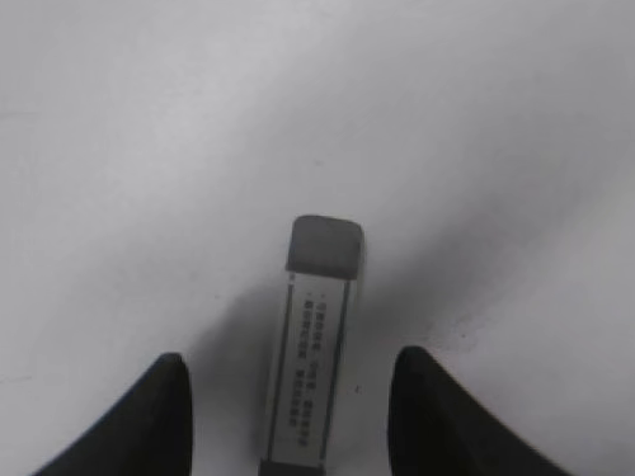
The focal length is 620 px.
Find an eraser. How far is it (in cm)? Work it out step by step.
Pixel: (325, 251)
Opposite edges: (273, 354), (339, 364)
Size in pixels = √((339 − 273)² + (364 − 354)²) = 67 px
Actual size ≈ 1.5 cm
Depth = focal length × actual size ÷ size in pixels = 620 × 1.5 ÷ 67 = 13.9 cm
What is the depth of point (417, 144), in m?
0.128
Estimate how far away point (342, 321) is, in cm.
13.4
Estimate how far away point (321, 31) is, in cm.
12.7
